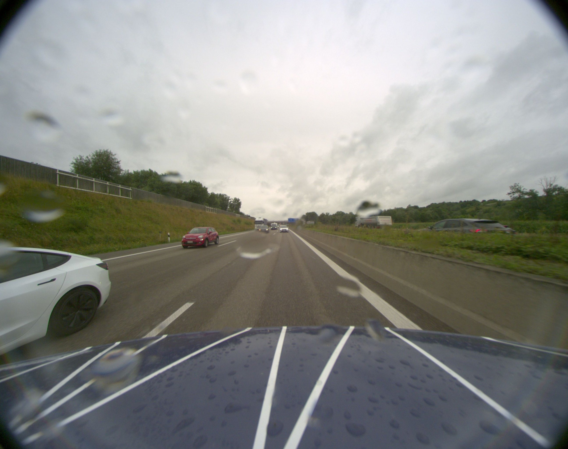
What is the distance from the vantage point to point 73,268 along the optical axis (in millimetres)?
3191

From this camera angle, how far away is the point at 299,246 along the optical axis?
608 inches

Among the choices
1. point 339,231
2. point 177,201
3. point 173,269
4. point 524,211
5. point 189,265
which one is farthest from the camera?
point 524,211

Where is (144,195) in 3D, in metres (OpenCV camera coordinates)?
(-25.29, -5.64, 35.76)

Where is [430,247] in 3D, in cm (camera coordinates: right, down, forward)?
(411, 59, 563)

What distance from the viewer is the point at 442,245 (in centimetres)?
592

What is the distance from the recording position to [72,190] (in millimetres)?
21808

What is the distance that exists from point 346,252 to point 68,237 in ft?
67.7

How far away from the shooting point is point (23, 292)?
2529mm

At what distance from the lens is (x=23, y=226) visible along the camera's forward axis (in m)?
14.3

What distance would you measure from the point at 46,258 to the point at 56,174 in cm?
2954

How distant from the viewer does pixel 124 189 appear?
103 ft

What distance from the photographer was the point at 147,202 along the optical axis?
33772 mm

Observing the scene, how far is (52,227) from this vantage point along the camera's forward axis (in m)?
15.6

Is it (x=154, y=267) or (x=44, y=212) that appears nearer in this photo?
(x=154, y=267)

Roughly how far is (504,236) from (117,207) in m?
33.0

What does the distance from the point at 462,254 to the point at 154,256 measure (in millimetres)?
14282

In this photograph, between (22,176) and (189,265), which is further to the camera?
(22,176)

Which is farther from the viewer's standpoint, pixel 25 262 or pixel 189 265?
pixel 189 265

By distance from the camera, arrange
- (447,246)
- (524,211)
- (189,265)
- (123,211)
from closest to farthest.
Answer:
(447,246), (189,265), (123,211), (524,211)

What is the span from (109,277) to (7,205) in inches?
837

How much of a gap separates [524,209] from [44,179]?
430 ft

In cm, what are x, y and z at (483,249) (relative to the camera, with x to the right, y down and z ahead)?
(459, 53, 461)
